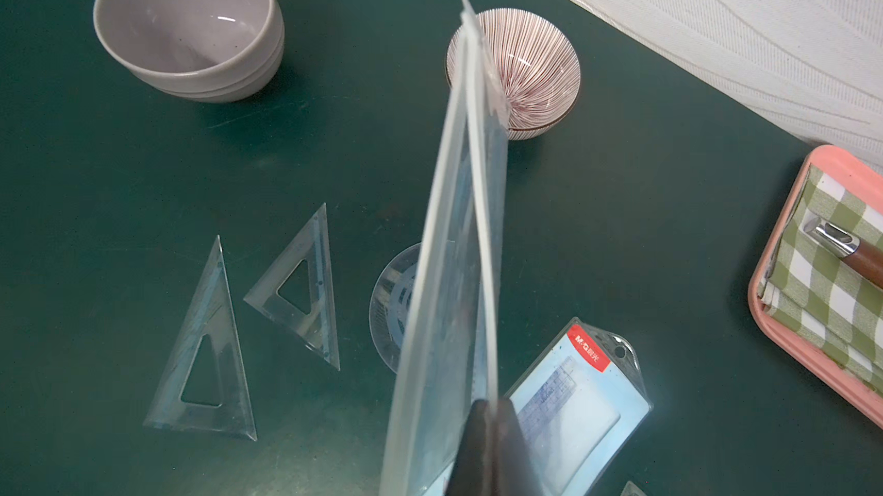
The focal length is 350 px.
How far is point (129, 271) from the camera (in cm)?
25.3
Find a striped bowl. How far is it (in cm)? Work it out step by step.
Pixel: (532, 51)
Edge pixels: (499, 76), (576, 57)
Apparent size = sqrt((576 - 499)**2 + (76 - 57)**2) = 79 px
True size ~ 7.1 cm
Depth = focal length * true size / apparent size = 350 * 7.1 / 79 = 31.5 cm
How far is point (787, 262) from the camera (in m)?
0.315
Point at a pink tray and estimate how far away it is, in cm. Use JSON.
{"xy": [872, 188], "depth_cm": 36.2}
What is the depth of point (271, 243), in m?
0.274
